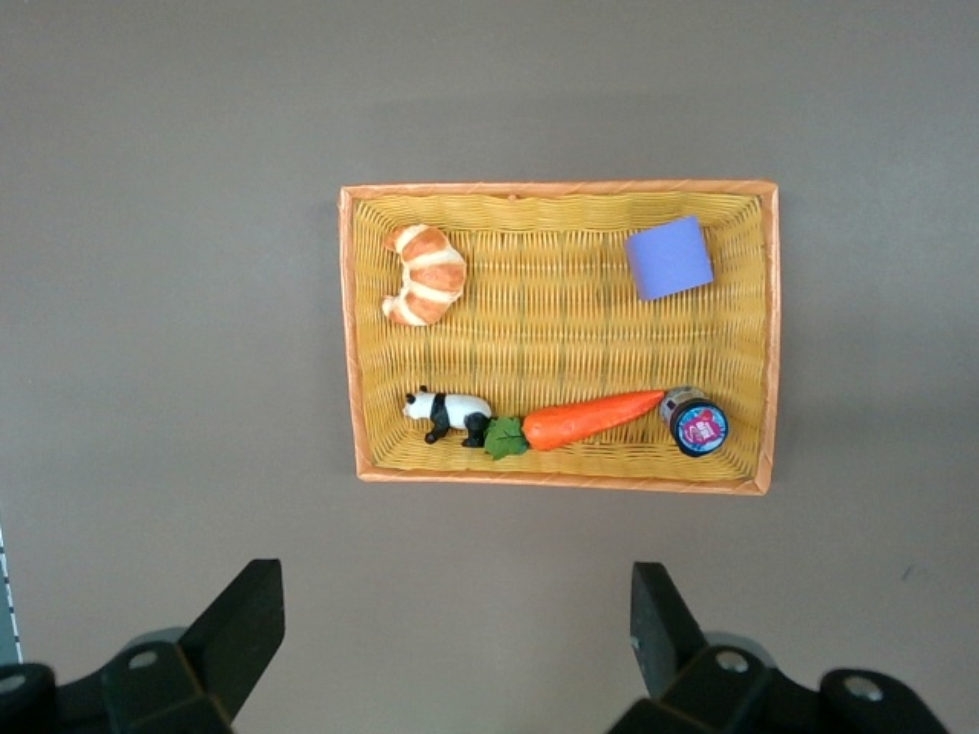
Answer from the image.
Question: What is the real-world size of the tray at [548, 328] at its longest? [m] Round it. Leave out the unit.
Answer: 0.40

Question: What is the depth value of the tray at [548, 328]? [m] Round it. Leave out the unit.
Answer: 0.61

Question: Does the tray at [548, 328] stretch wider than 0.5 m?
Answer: No.

